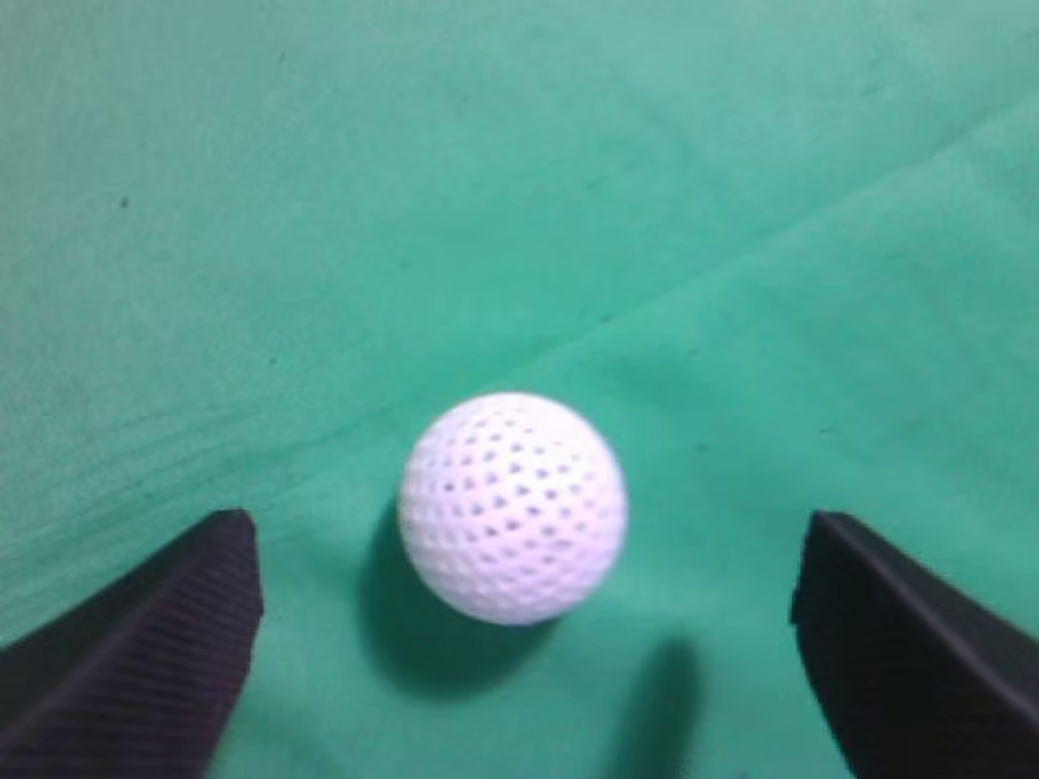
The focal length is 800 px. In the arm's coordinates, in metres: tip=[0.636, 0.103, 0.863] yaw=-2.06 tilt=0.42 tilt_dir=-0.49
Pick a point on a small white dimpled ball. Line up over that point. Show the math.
Small white dimpled ball: at (513, 495)
Spot straight below the gripper: (533, 565)
Offset right in the picture: about -0.003 m
Offset up in the picture: about 0.011 m
Picture right, in the arm's axes = (cos(yaw), sin(yaw)) = (cos(-2.06), sin(-2.06)) = (-0.470, -0.883)
Picture up, in the arm's axes = (-sin(yaw), cos(yaw)) = (0.883, -0.470)
Move = offset right * picture right + offset up * picture up = -0.003 * (-0.470, -0.883) + 0.011 * (0.883, -0.470) = (0.011, -0.003) m
Target = tip + move = (0.636, 0.103) + (0.011, -0.003) = (0.647, 0.100) m
Distance to move = sqrt(0.011^2 + (-0.003)^2) = 0.011 m
Lined up before the move (within 0.02 m)? 0.011 < 0.02, so yes
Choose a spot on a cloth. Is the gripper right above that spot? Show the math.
Cloth: at (734, 228)
Spot straight below the gripper: (533, 565)
Offset right in the picture: about 0.044 m
Offset up in the picture: about 0.063 m
Picture right, in the arm's axes = (cos(yaw), sin(yaw)) = (cos(-2.06), sin(-2.06)) = (-0.470, -0.883)
Picture up, in the arm's axes = (-sin(yaw), cos(yaw)) = (0.883, -0.470)
Move = offset right * picture right + offset up * picture up = 0.044 * (-0.470, -0.883) + 0.063 * (0.883, -0.470) = (0.035, -0.068) m
Target = tip + move = (0.636, 0.103) + (0.035, -0.068) = (0.671, 0.035) m
Distance to move = sqrt(0.035^2 + (-0.068)^2) = 0.076 m
Lined up (within 0.02 m)? 0.076 >= 0.02, so no
